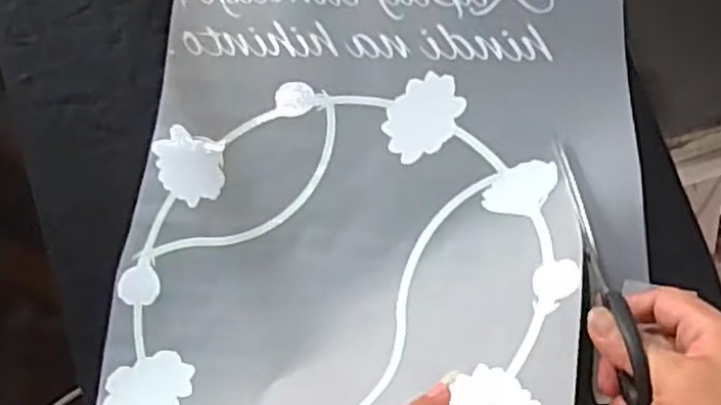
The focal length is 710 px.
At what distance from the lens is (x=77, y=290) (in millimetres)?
464

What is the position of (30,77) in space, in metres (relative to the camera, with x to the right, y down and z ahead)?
(-0.229, -0.084, 0.518)

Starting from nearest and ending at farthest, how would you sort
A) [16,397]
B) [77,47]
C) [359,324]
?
[359,324] → [77,47] → [16,397]

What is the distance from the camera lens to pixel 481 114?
475mm

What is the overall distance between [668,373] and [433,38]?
270 millimetres

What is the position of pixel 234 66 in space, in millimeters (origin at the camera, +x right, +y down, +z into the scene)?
(-85, -89, 506)

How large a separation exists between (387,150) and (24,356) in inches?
18.09

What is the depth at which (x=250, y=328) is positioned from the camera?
43.9cm

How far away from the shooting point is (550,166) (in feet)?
1.48

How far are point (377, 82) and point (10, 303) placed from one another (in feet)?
1.51

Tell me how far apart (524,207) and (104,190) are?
27.3cm

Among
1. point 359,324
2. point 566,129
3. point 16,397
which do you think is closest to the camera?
point 359,324

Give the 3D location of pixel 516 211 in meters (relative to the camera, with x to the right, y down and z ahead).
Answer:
(0.096, 0.007, 0.438)

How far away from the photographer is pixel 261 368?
41.9 cm

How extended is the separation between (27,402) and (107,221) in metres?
0.32

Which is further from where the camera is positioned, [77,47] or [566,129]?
[77,47]

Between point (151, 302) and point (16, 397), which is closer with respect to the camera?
point (151, 302)

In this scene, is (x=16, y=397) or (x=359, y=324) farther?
(x=16, y=397)

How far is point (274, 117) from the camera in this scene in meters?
0.49

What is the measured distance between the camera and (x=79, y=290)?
464mm

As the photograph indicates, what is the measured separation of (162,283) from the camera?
464 mm

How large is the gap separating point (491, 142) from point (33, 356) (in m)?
0.52

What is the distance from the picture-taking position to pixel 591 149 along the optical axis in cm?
45.4
